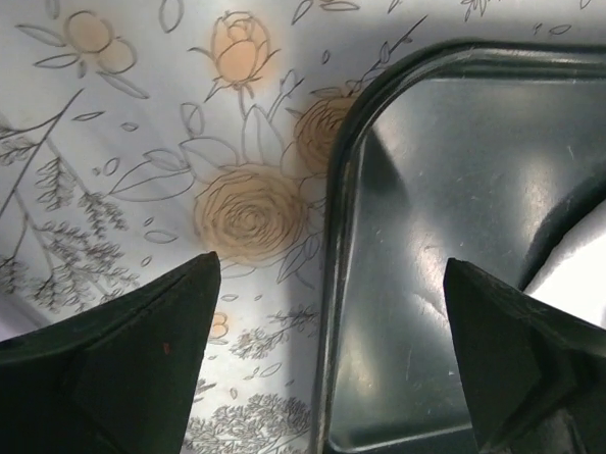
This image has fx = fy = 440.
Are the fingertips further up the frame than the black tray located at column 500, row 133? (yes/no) no
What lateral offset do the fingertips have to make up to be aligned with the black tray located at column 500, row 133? right 61 millimetres
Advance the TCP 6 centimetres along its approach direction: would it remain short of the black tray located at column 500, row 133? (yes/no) no
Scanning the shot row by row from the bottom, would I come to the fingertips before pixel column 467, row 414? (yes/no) no
